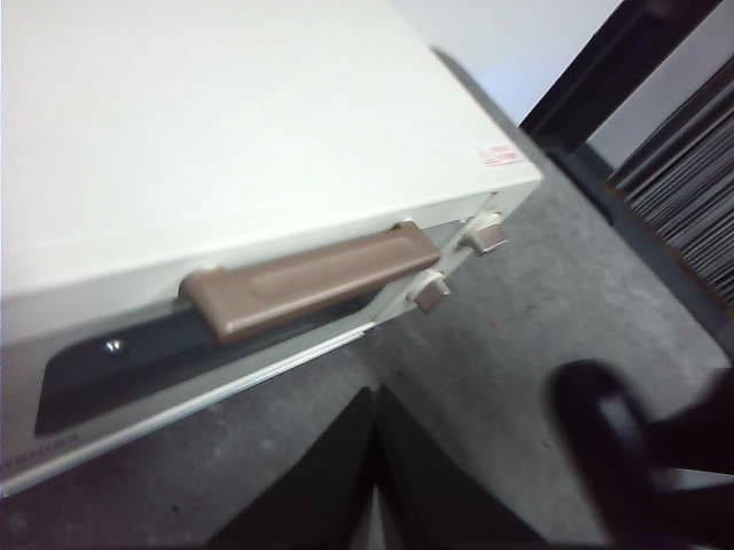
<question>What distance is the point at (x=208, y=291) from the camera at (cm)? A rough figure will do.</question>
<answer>around 19 cm</answer>
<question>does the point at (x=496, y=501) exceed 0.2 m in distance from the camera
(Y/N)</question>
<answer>N</answer>
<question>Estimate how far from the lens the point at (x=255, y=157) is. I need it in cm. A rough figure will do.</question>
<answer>around 23 cm</answer>
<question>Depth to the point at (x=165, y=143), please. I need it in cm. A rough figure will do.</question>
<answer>around 21 cm</answer>
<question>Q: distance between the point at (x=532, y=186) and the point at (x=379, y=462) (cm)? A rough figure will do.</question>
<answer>around 31 cm</answer>
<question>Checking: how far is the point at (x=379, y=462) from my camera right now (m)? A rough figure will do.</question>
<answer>around 0.11 m</answer>
